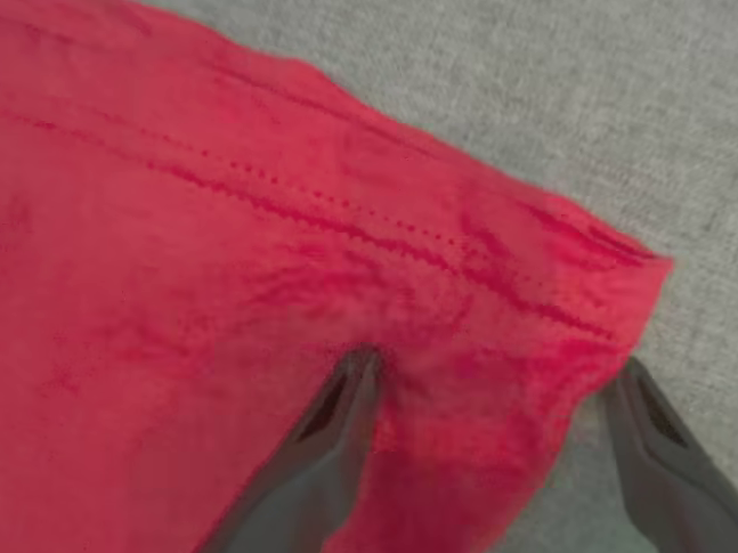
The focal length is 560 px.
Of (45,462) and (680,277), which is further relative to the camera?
(45,462)

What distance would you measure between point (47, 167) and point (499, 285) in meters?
0.09

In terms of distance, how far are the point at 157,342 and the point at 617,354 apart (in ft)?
0.27

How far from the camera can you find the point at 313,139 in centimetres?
10.4

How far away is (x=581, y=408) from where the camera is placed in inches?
3.59

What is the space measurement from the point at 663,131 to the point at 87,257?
0.10m

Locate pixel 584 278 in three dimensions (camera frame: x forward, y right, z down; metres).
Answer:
(0.091, 0.037, 0.000)

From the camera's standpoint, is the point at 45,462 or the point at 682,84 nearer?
the point at 682,84

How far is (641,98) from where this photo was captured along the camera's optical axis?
0.294ft

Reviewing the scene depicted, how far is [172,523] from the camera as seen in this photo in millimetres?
104

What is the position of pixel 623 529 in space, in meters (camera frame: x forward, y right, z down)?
(0.086, 0.042, 0.043)

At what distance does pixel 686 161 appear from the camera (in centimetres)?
8.7

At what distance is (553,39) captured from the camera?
9.5 centimetres

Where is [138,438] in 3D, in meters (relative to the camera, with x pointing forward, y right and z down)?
(0.108, -0.041, 0.030)

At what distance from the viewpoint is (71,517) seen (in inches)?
4.28

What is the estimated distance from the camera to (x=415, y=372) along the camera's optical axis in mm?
98

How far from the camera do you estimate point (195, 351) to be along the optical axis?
10.6 cm

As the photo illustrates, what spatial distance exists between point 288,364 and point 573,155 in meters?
0.06

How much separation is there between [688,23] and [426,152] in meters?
0.05
